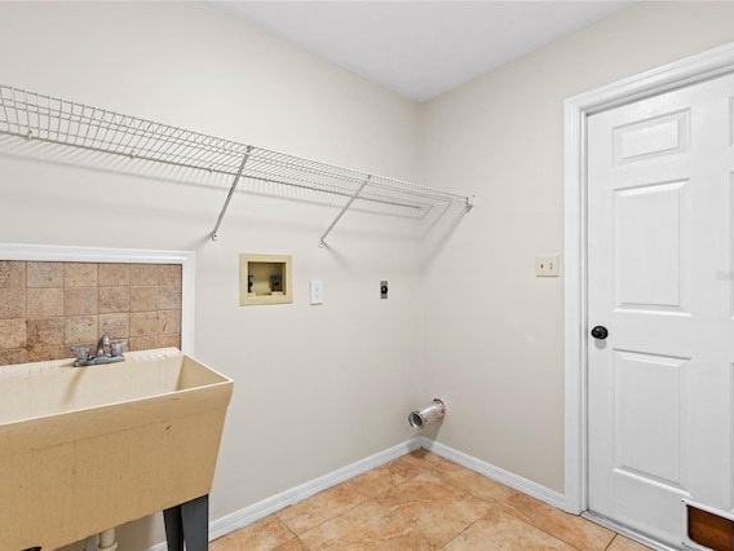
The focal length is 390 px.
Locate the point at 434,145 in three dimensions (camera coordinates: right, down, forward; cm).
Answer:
(43, -83, 254)

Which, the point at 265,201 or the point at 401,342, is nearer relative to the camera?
the point at 265,201

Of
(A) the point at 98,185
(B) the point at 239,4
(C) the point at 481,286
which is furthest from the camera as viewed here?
(C) the point at 481,286

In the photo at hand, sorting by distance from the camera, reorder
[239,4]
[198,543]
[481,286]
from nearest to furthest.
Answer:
[198,543], [239,4], [481,286]

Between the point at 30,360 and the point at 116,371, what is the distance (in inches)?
10.7

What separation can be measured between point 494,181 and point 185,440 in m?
1.93

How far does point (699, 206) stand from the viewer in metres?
1.61

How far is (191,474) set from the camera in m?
1.09

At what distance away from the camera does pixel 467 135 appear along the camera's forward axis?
2.35 meters

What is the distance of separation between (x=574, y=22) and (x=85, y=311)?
2.40m

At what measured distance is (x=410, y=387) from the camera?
2557 millimetres

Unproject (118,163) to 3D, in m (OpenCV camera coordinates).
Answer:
(-0.94, -0.42, 1.44)

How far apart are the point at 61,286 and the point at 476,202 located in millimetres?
2011

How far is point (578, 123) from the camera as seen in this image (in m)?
1.90

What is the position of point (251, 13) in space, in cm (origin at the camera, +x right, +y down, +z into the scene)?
(-52, -117, 173)

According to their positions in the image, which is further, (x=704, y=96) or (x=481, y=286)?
(x=481, y=286)

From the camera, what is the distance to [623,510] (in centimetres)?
182

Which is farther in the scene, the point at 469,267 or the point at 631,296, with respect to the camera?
the point at 469,267

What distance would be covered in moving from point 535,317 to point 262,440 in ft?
4.88

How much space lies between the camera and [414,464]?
2362 millimetres

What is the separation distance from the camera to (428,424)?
257 cm

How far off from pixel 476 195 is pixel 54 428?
2.12 meters

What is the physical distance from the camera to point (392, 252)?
245 centimetres
